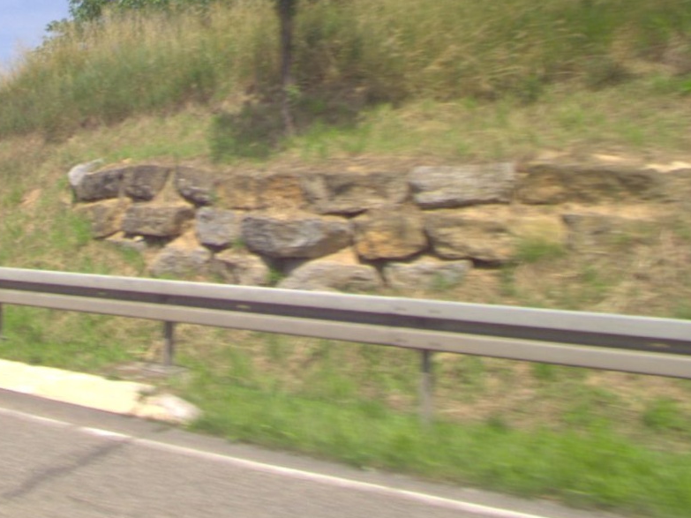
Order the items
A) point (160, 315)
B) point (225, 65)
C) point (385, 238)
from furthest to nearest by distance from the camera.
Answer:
1. point (225, 65)
2. point (385, 238)
3. point (160, 315)

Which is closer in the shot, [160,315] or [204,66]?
[160,315]

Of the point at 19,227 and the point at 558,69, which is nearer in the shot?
the point at 558,69

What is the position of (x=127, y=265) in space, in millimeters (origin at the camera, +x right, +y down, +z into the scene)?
(-2468, 80, 9631)

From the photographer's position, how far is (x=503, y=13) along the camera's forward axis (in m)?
10.4

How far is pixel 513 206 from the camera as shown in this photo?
7.95m

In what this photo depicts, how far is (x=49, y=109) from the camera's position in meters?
13.9

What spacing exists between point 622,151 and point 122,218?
5.43 metres

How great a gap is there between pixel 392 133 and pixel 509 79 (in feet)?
4.53

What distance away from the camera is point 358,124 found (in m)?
10.1

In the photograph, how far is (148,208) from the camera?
9507 mm

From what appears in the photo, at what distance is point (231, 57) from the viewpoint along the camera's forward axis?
1244 centimetres

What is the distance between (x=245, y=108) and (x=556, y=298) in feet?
17.2

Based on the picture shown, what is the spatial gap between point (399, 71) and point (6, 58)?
33.7 ft

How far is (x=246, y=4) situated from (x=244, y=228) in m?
5.21

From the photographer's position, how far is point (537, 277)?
766 cm

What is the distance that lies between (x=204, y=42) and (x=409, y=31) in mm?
3750

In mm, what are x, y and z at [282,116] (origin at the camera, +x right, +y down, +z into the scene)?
(-733, -1583, 10032)

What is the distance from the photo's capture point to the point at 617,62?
30.2 feet

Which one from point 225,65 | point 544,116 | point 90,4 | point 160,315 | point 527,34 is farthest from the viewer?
point 90,4

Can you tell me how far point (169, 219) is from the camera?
930 centimetres

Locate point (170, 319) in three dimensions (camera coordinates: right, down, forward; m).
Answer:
(-1.32, 0.44, 6.47)

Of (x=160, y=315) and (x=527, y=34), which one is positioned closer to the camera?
(x=160, y=315)
